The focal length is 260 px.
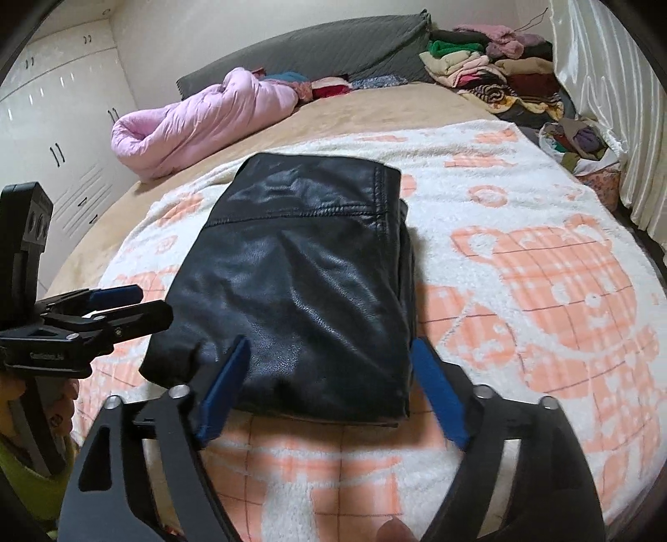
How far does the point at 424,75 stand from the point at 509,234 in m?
1.820

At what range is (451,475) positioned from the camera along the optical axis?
0.393ft

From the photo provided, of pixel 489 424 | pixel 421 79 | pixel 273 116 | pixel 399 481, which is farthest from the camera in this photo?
pixel 421 79

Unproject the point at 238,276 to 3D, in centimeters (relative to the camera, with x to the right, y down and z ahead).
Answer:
(-6.9, 0.2, 18.0)

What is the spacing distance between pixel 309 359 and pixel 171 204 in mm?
593

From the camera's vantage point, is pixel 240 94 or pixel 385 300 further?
pixel 240 94

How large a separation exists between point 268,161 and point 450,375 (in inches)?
11.54

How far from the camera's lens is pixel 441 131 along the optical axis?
1.726 feet

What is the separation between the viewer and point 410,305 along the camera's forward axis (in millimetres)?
189

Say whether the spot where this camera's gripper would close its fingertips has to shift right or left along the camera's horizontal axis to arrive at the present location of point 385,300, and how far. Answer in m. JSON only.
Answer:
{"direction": "right", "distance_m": 0.032}

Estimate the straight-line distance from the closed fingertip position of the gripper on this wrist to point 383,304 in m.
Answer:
0.042

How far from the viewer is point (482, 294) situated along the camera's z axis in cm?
20.7

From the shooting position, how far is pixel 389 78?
137.0 cm

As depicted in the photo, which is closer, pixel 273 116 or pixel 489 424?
pixel 489 424

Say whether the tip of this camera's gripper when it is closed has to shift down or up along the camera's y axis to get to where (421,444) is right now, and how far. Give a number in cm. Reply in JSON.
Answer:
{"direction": "down", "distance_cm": 8.4}

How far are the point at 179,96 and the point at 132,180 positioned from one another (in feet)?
3.186

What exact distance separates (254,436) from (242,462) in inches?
1.03

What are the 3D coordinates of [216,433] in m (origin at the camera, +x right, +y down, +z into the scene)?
(-0.038, 0.052, 0.065)

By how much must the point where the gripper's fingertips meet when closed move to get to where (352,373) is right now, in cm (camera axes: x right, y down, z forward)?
(1.0, 1.7, 0.2)

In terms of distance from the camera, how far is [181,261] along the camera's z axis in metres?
0.375

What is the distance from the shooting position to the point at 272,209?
22.5 centimetres

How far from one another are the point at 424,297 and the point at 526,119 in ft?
5.149

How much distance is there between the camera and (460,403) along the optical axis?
2.59 inches

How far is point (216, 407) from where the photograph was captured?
72mm

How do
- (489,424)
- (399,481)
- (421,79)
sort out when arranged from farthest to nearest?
(421,79)
(399,481)
(489,424)

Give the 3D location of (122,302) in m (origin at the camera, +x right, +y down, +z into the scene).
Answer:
(-0.199, 0.028, 0.180)

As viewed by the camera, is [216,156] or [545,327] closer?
[545,327]
